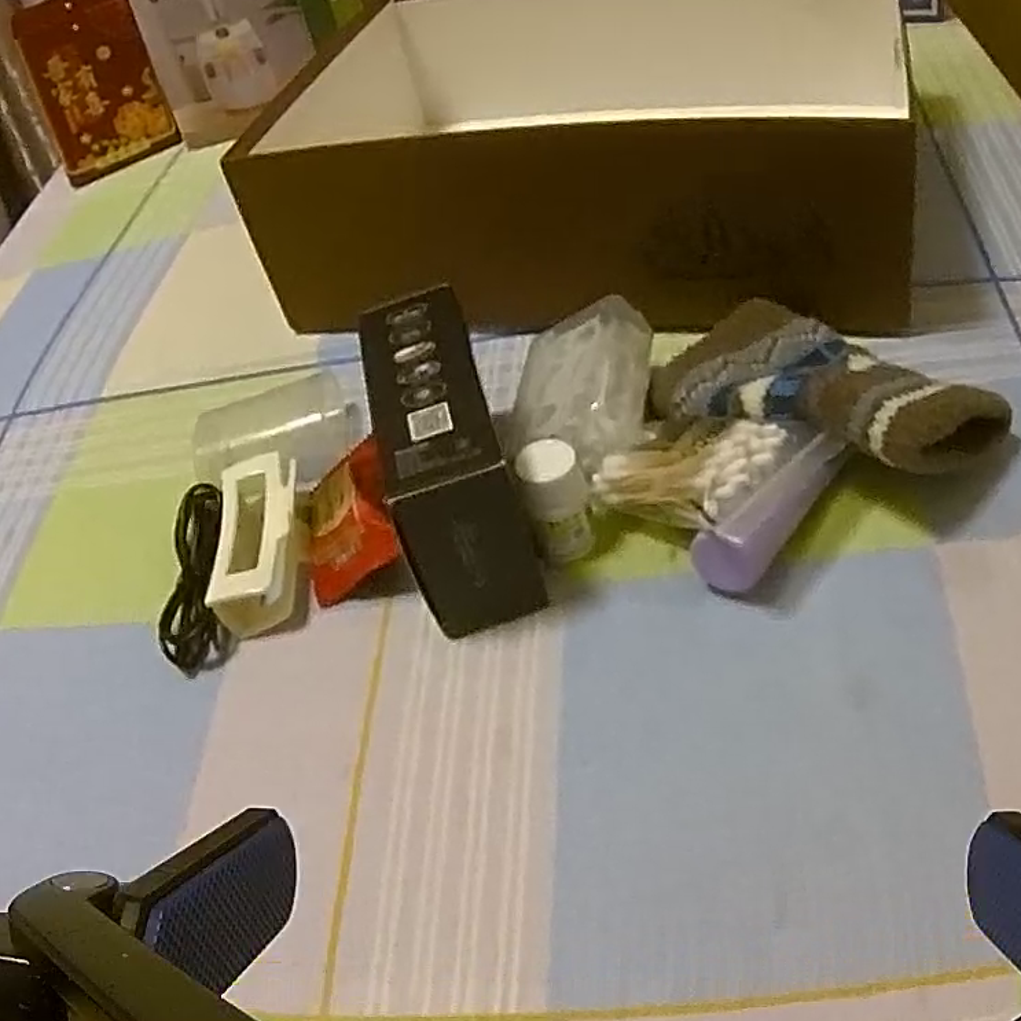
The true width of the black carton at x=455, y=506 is 4.2 centimeters.
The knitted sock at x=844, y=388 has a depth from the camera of 38.4 centimeters.
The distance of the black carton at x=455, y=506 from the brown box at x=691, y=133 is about 19.5 centimeters.
